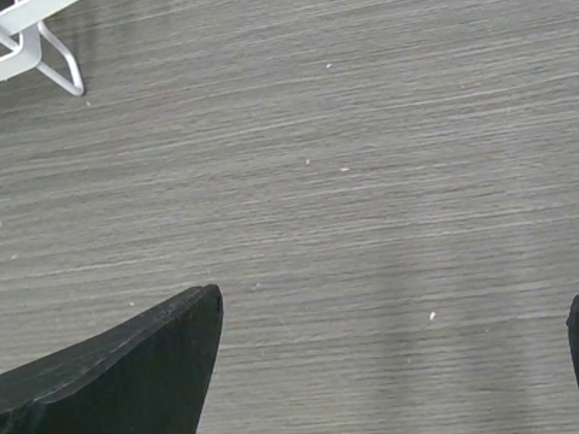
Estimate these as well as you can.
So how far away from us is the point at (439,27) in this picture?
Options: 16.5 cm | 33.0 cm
33.0 cm
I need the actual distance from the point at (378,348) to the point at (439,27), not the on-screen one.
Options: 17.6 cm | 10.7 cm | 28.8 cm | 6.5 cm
17.6 cm
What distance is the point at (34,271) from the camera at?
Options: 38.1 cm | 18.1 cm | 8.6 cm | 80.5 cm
38.1 cm
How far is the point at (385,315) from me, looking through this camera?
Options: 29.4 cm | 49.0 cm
29.4 cm
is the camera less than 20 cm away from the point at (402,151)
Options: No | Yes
No
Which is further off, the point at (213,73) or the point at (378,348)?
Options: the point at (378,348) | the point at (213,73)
the point at (213,73)
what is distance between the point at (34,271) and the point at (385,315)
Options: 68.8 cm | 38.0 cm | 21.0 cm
21.0 cm
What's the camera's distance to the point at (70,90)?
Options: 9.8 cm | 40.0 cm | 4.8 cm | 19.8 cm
40.0 cm
